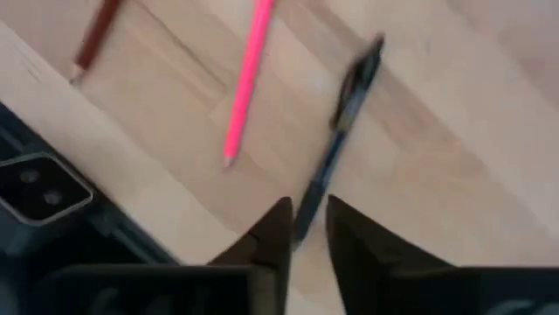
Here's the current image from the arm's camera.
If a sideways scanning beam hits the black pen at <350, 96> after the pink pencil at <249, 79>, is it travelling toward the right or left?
Right.

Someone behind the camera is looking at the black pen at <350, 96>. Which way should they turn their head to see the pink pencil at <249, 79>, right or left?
Left.

